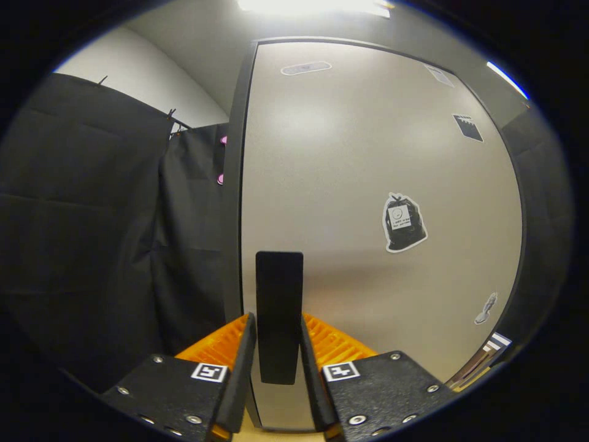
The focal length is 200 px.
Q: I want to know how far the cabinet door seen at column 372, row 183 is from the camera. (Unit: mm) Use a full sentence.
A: From the viewpoint of this photo, the cabinet door seen at column 372, row 183 is 151 mm away.
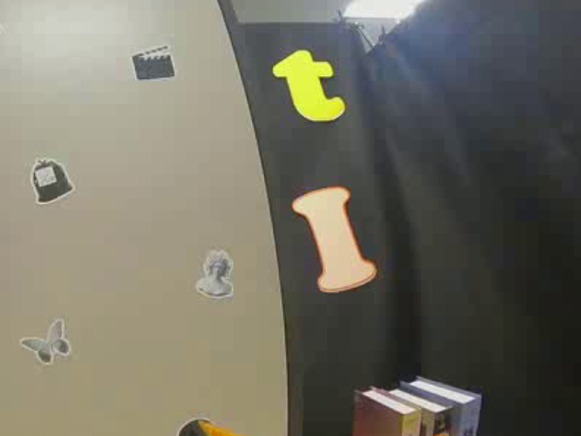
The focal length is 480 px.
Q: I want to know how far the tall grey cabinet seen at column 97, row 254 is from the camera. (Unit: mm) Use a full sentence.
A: From the viewpoint of this photo, the tall grey cabinet seen at column 97, row 254 is 422 mm away.
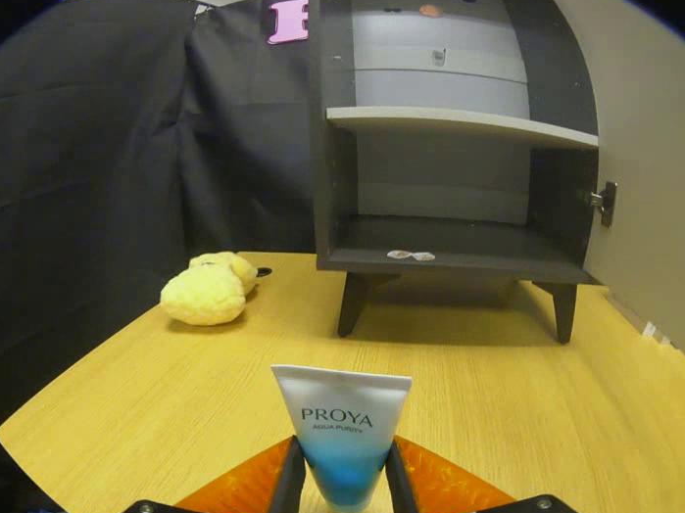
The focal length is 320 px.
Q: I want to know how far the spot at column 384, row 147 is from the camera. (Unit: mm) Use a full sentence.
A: From the viewpoint of this photo, the spot at column 384, row 147 is 196 mm away.
